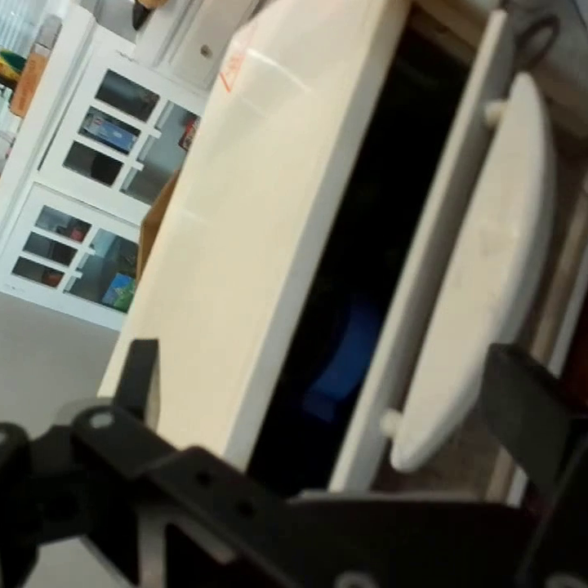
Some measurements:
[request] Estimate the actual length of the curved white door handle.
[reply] 12 centimetres
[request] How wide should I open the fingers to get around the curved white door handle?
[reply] 3 centimetres
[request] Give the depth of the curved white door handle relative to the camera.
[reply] 19 centimetres
